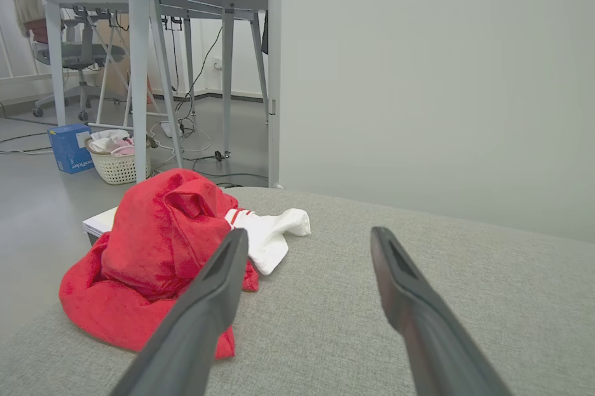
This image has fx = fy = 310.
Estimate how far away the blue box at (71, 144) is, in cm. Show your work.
Physical size ≈ 21.5 cm
Endpoints: (68, 125), (77, 172)
Size in the image = √((77 - 68)² + (172 - 125)²) = 48 px
Distance = focal length × physical size / size in the image = 310 × 21.5 / 48 = 138.9 cm
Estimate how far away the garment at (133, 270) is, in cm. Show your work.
Physical size ≈ 16.0 cm
Endpoints: (88, 332), (203, 177)
Size in the image = √((203 - 88)² + (332 - 177)²) = 193 px
Distance = focal length × physical size / size in the image = 310 × 16.0 / 193 = 25.7 cm
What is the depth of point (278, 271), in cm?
32.5
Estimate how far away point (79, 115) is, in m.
2.226
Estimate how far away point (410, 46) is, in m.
0.566
